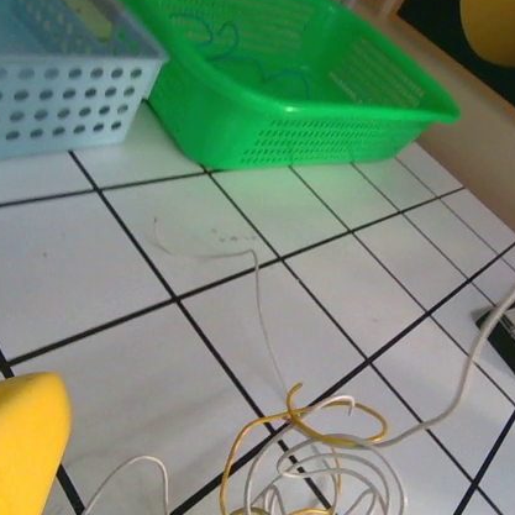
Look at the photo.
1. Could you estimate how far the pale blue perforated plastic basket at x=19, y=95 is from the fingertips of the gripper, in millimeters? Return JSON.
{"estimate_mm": 272}
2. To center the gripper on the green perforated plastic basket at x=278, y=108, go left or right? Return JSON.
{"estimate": "left"}
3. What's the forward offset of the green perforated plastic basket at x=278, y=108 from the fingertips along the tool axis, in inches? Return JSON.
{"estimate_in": 10.8}
